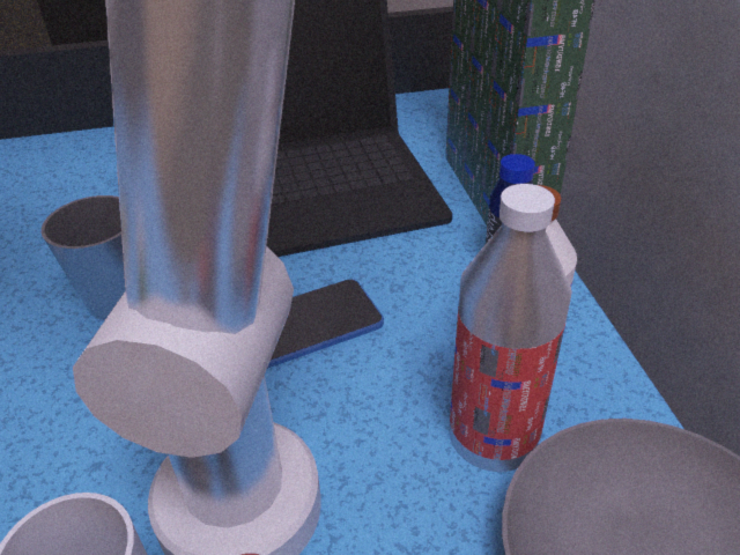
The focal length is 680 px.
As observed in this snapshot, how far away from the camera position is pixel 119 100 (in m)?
0.256

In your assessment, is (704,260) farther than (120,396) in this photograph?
Yes

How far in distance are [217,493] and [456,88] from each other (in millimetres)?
529

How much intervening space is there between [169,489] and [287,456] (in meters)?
0.082

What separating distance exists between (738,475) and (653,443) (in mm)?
55

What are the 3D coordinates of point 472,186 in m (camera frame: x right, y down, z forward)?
(0.115, -0.102, 0.767)

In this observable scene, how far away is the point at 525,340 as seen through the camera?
1.366 feet

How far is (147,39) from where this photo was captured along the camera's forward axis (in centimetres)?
23.0

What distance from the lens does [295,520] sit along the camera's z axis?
44.1 centimetres

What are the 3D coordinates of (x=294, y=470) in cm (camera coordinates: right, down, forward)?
(-5.2, 13.3, 47.0)

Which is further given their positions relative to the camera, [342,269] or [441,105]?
[441,105]

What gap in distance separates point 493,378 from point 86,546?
0.266 m

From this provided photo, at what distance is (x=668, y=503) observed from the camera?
47.3 cm

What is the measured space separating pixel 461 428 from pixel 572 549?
0.107 meters

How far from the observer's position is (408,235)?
73.3 centimetres

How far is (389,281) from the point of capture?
26.57 inches

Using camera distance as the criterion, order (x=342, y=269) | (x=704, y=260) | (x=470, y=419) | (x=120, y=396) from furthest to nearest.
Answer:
(x=704, y=260) > (x=342, y=269) > (x=470, y=419) > (x=120, y=396)

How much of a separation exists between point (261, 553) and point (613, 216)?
0.690 m

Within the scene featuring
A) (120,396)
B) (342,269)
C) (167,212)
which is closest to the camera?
(167,212)

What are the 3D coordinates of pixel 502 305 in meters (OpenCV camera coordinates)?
(0.079, 0.017, 0.407)

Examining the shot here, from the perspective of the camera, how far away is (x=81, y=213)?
0.634 metres

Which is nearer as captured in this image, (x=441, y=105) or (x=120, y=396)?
(x=120, y=396)

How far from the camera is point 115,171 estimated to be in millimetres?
852
